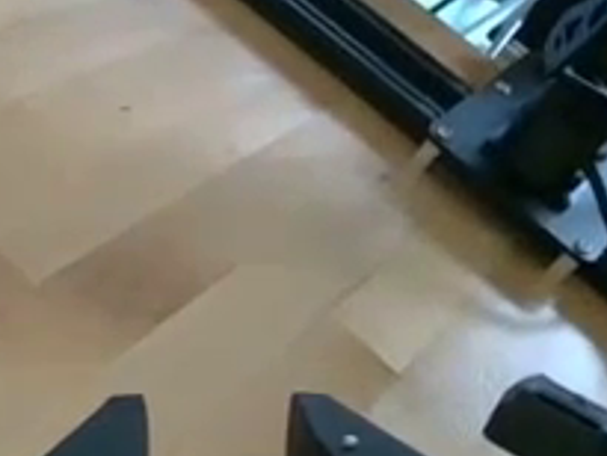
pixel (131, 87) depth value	55.5 centimeters.
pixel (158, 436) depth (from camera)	39.2 centimeters.
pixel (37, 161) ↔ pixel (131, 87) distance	10.3 centimeters.
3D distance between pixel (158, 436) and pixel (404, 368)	15.5 centimeters.
